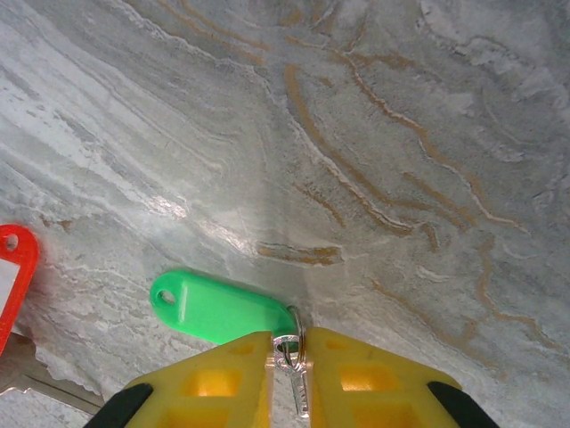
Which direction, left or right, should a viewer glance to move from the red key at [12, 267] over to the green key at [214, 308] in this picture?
Right.
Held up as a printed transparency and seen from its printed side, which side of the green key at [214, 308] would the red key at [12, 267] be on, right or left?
Left.
